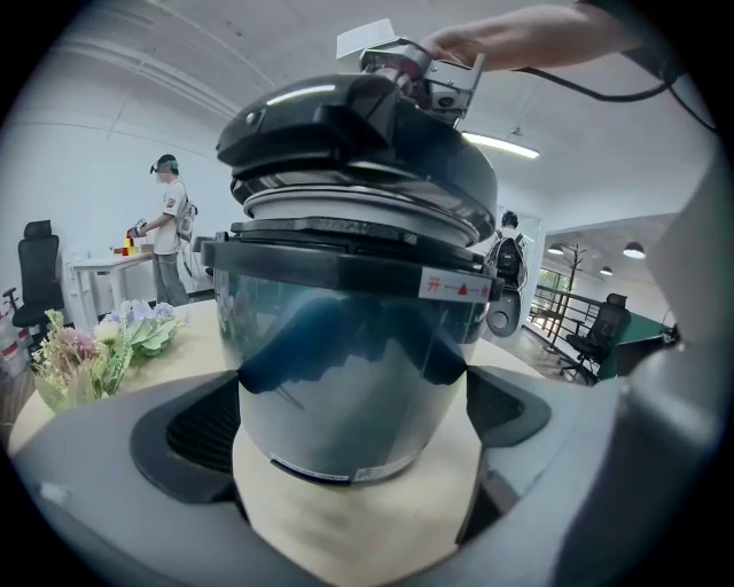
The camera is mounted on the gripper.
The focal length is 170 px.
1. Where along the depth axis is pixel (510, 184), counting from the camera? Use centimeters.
263.3 cm.
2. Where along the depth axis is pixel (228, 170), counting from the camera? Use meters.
2.085 m.
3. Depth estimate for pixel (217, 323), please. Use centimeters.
34.5 cm.
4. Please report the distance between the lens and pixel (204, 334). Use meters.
0.291 m.
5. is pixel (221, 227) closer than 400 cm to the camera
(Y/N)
Y.
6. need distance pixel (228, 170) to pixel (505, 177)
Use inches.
207.7 in.
